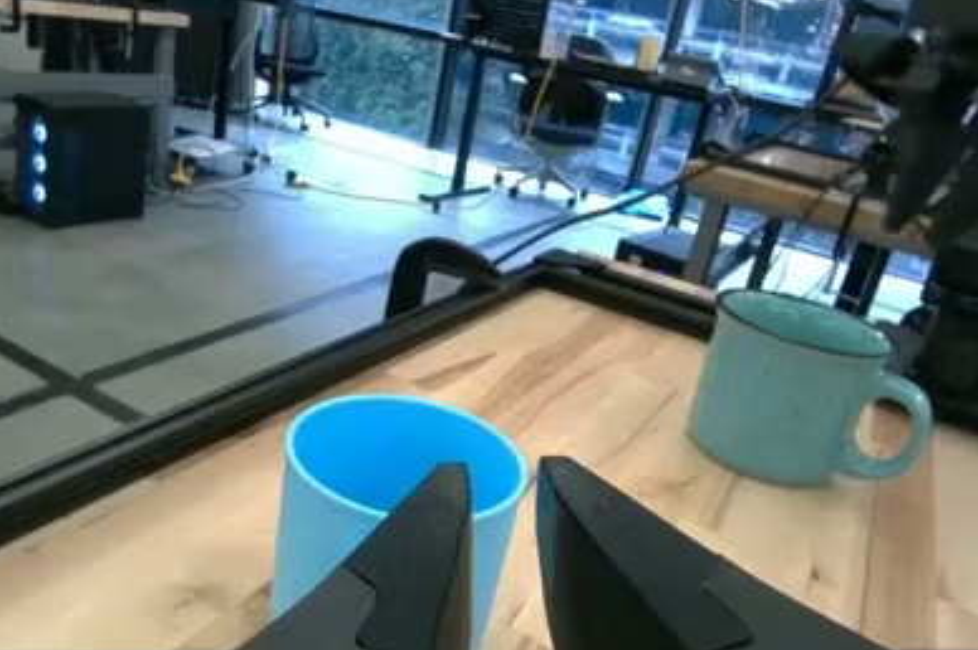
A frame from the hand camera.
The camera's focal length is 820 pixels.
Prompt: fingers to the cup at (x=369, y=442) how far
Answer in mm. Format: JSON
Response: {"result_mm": 221}

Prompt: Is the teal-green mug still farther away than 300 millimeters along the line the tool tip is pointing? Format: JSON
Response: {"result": true}

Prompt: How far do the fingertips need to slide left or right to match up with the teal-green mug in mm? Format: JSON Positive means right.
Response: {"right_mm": 210}

